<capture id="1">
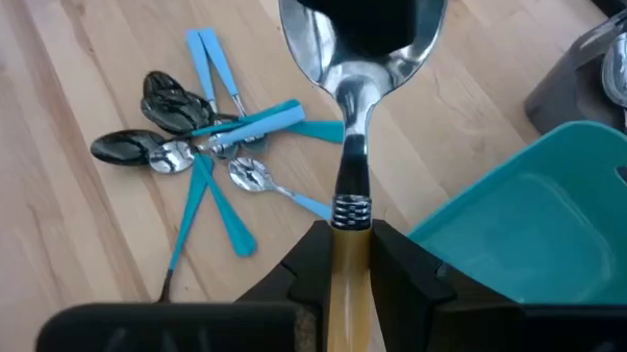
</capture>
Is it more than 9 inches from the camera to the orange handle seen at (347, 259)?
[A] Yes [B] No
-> [B]
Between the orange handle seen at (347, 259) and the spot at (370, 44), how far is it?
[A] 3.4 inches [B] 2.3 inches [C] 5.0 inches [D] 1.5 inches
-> [B]
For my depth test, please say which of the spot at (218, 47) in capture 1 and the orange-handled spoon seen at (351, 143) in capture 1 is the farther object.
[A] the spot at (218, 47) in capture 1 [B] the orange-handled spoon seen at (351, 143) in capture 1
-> [A]
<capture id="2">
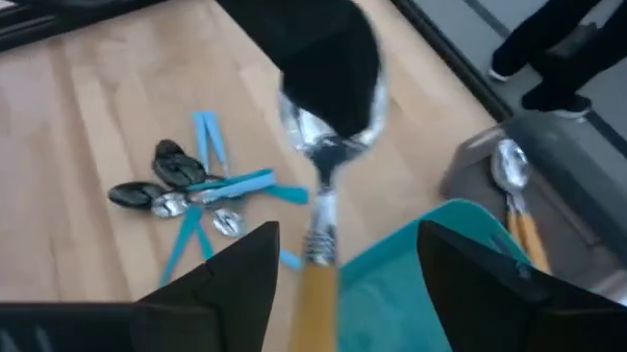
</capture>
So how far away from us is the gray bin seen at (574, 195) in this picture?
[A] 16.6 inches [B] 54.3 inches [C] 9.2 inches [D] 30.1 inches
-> [A]
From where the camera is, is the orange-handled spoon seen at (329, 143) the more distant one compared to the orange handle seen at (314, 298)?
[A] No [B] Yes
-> [B]
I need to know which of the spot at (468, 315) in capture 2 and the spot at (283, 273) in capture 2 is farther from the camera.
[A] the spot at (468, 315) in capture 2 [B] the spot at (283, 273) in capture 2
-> [B]
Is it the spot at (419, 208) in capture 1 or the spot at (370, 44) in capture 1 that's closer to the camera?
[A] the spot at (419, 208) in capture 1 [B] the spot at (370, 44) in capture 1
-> [B]
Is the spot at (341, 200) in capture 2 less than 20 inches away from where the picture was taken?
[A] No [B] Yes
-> [B]
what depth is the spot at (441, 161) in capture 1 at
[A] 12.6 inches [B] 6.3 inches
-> [A]
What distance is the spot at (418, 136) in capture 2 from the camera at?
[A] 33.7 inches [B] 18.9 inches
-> [B]
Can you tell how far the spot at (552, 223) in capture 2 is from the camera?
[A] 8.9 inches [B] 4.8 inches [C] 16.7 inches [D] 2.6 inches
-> [C]
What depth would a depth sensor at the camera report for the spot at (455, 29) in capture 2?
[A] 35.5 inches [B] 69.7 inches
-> [B]
